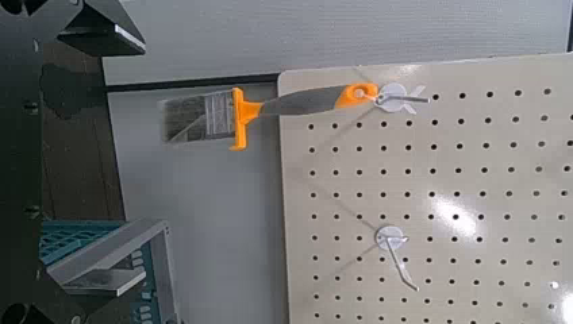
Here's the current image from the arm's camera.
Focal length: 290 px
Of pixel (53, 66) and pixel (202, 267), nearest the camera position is pixel (53, 66).
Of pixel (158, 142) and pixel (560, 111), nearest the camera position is pixel (560, 111).
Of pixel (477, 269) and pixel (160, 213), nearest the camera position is pixel (477, 269).
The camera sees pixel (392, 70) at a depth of 33.6 centimetres.
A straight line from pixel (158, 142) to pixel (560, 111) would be 49.8 centimetres long.
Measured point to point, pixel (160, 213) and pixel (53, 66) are 23.4 centimetres apart.
